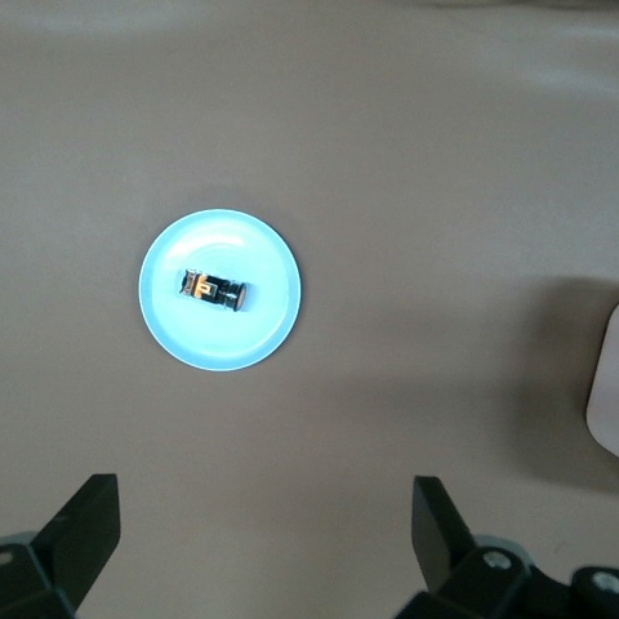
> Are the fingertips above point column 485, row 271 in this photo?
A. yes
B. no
B
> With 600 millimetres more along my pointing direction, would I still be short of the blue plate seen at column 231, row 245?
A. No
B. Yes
A
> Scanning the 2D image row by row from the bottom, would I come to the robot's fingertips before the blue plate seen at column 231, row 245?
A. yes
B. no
A
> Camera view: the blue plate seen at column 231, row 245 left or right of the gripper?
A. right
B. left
B
